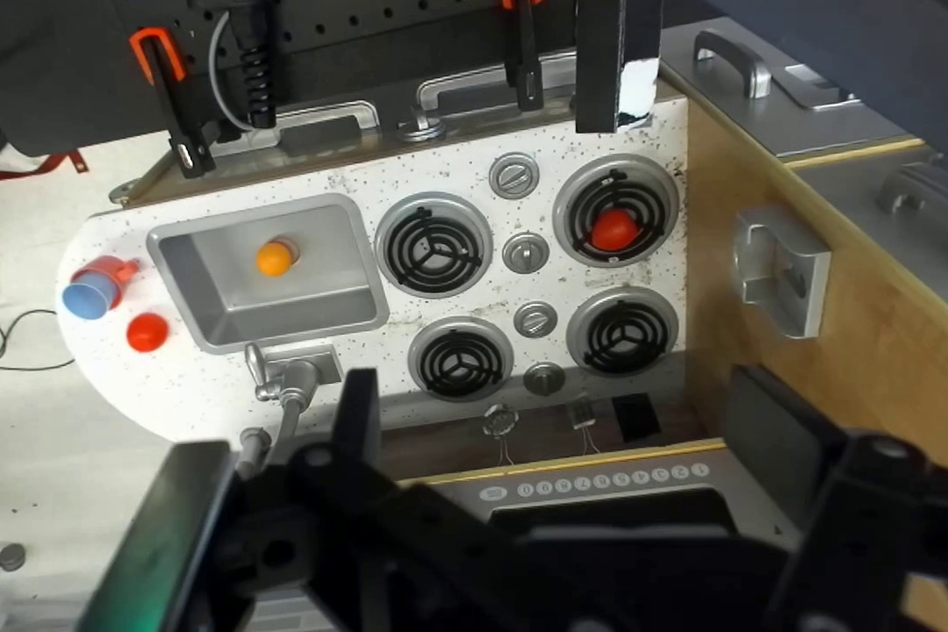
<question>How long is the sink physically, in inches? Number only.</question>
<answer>9.9</answer>
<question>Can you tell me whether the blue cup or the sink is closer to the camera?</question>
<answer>blue cup</answer>
